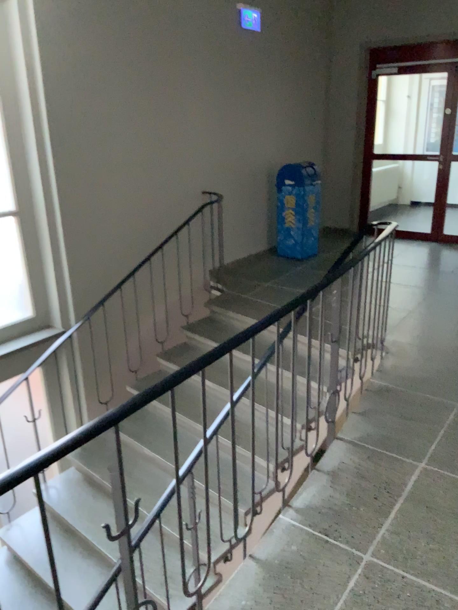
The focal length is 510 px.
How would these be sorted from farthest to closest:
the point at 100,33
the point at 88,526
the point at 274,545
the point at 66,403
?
the point at 66,403 > the point at 100,33 > the point at 88,526 > the point at 274,545

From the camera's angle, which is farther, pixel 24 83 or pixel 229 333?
pixel 229 333

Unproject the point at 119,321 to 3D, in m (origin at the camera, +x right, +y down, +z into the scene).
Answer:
(-0.95, 0.21, 4.47)

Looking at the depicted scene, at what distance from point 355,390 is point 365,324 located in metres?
0.42

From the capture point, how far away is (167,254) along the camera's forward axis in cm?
486

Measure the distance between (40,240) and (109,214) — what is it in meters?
0.62

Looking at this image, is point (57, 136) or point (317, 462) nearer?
point (317, 462)

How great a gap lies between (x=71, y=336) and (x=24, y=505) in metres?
1.30

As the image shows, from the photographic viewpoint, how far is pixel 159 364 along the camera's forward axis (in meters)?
4.47

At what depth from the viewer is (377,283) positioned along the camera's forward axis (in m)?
3.23

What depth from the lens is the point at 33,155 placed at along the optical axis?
3.75m

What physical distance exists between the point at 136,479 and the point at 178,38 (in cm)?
373

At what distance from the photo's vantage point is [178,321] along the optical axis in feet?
15.4

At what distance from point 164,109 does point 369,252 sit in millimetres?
2535

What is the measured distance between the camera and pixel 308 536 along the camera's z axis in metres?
2.03

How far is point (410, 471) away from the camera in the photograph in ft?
7.76

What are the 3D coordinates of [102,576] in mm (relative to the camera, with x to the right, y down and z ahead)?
(-803, 1784, 3266)

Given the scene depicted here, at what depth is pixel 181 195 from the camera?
16.3 feet

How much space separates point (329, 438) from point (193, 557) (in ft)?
3.15

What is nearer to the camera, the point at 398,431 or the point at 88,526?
the point at 398,431

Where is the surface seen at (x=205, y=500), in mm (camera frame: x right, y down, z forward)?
(-117, 1035, 2611)

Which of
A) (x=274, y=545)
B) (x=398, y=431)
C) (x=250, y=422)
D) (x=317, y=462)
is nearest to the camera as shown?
(x=274, y=545)

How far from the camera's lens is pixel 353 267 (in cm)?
266
